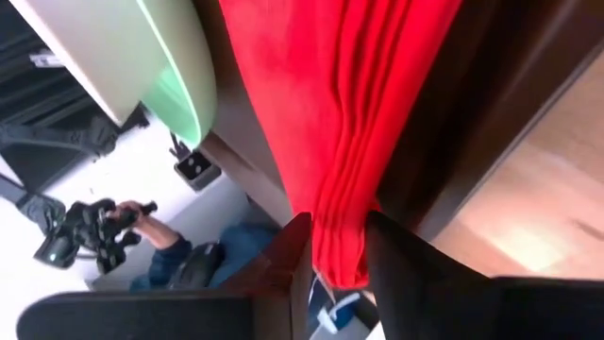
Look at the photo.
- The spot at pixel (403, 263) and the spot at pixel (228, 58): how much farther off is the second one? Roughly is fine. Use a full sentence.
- The depth of the spot at pixel (228, 58) exceeds that of the spot at pixel (403, 263) by 11 centimeters.
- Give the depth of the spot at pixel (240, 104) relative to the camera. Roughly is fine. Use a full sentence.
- The spot at pixel (240, 104) appears at a camera distance of 22 centimeters.
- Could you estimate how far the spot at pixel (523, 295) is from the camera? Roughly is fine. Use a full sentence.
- Along the camera's viewing axis, the spot at pixel (523, 295) is 4 centimeters out.
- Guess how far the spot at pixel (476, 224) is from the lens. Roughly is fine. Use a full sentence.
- In camera coordinates, the spot at pixel (476, 224) has a depth of 13 centimeters.
